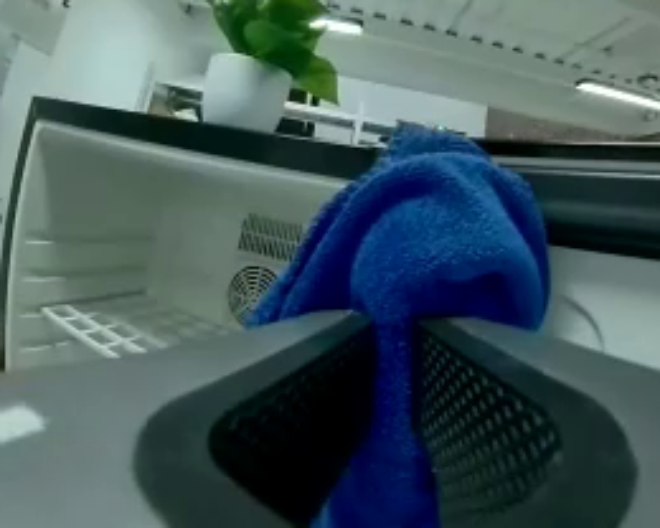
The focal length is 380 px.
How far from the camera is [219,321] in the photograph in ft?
1.699

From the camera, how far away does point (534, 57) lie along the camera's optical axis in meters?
3.144

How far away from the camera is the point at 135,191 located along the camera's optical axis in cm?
48.5

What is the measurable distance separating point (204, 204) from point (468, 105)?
12.609ft

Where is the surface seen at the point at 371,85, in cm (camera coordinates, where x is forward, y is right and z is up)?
(369.5, 40.7, 184.4)

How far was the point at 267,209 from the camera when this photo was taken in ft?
1.592

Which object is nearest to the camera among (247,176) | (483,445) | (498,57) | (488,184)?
(483,445)

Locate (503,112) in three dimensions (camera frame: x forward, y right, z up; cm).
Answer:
(357.0, 184.4, 152.6)

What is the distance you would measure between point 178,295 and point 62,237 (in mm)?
173

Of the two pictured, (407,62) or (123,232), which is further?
(407,62)

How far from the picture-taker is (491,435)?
0.274 ft

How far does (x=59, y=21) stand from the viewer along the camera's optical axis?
1.736 m

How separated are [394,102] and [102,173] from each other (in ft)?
12.306

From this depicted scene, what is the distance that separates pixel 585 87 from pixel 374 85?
2.217 metres

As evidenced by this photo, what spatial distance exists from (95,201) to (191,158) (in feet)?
0.806

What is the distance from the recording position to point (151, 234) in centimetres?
52.9

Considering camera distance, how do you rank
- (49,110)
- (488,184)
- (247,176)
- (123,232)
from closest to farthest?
(488,184)
(247,176)
(49,110)
(123,232)

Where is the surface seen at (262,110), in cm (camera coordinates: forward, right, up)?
(37.9, -7.4, 15.4)

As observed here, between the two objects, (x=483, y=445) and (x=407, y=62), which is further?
(x=407, y=62)

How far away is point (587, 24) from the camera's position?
7.467ft

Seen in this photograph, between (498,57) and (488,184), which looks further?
(498,57)

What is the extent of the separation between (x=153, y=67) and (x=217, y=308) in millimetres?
3327

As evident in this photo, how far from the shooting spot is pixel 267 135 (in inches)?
9.51
